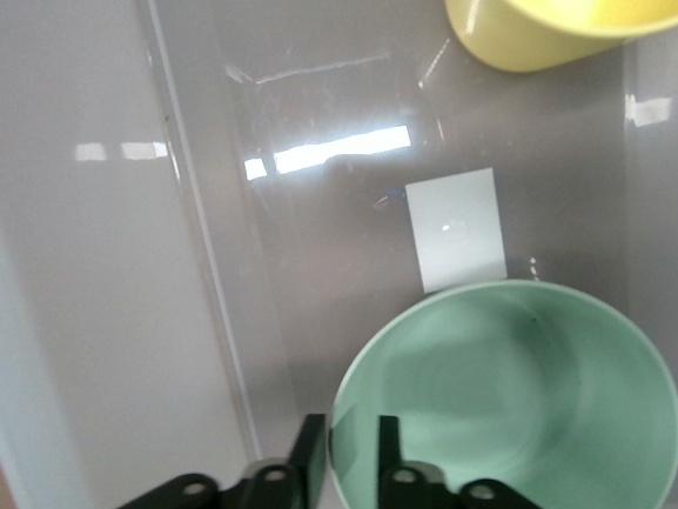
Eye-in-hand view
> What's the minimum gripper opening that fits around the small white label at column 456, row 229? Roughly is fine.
Approx. 4 cm
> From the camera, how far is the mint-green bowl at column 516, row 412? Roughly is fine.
Approx. 20 cm
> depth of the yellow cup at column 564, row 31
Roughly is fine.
Approx. 9 cm
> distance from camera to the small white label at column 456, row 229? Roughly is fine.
Approx. 19 cm
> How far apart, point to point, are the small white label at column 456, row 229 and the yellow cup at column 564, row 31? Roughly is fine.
Approx. 10 cm
